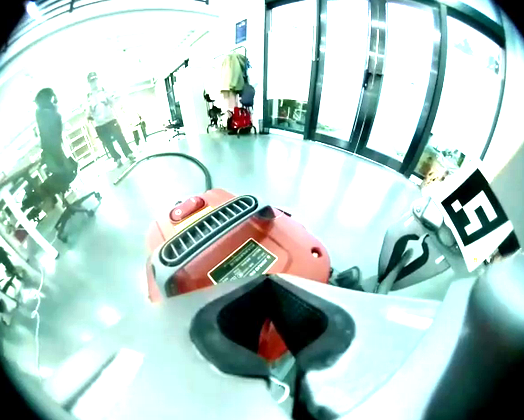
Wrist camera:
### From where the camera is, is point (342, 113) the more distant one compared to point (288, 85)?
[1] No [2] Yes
[1]

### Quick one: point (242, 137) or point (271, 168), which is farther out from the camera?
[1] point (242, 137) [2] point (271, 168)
[1]

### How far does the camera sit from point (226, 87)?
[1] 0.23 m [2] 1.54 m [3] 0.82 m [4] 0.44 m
[2]

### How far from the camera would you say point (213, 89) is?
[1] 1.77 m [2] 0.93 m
[1]

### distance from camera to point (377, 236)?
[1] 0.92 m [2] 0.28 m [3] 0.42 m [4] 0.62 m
[4]

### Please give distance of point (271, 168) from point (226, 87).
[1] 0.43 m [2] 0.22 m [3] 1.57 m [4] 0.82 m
[3]

